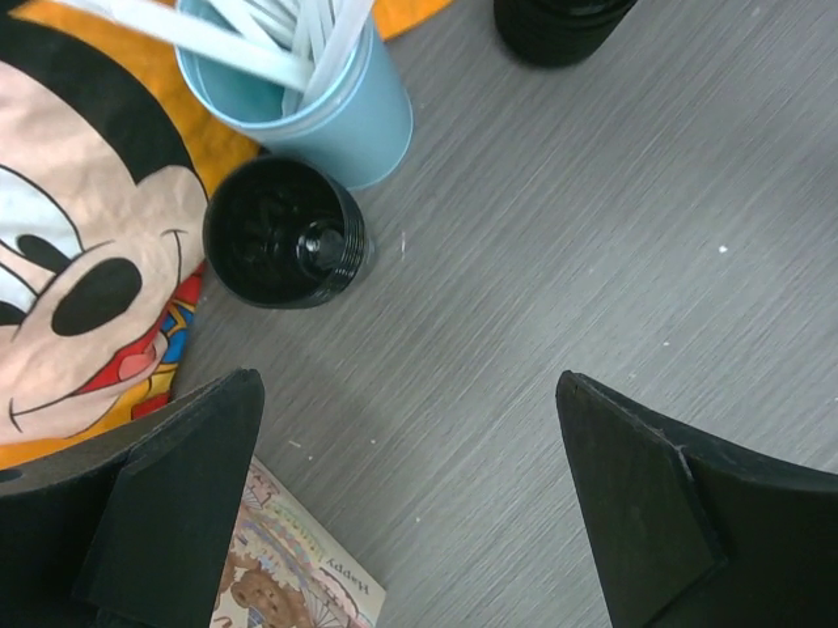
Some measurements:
> Need the left-right offset of the blue cup located at column 334, row 111 wrt the fingertips. [inches] Use signs: + is right.
-1.6
> How far ahead along the tool axis is the blue cup located at column 334, row 111 from the TCP? [inches]
7.1
